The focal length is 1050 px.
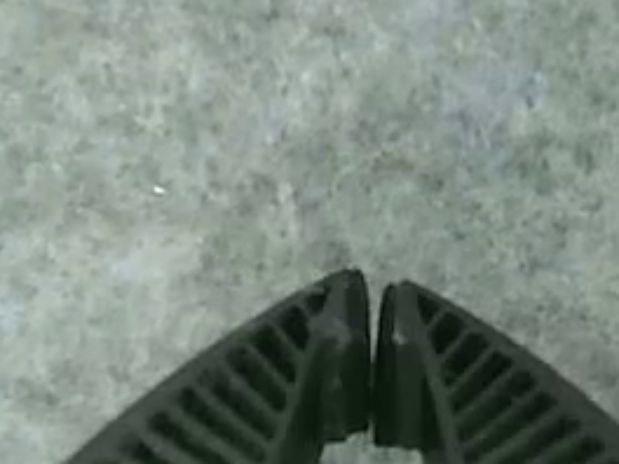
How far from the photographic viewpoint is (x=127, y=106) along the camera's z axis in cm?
13.7

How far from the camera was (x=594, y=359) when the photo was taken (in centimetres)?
13.4

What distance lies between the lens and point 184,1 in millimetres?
136

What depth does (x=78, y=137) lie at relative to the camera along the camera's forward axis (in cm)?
13.7

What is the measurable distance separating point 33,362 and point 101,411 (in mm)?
10

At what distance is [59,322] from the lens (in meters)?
0.138

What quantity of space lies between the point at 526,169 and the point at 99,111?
0.054 m

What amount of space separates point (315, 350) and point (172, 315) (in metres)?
0.028

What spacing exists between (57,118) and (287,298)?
0.039 m

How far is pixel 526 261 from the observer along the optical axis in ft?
0.441

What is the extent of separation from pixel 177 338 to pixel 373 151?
0.034m

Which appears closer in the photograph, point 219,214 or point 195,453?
point 195,453

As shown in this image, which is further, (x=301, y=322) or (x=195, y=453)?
(x=301, y=322)

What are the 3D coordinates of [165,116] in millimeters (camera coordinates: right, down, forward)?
(-18, -15, 136)

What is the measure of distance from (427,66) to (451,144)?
10 millimetres

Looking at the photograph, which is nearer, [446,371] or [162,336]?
[446,371]

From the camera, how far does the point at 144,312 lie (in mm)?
137

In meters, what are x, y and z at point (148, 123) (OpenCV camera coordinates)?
(-0.020, -0.014, 0.136)

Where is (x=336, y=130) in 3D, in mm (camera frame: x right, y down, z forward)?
(3, -13, 135)

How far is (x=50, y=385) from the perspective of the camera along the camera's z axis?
13.8 centimetres

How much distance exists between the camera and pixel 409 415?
0.118m
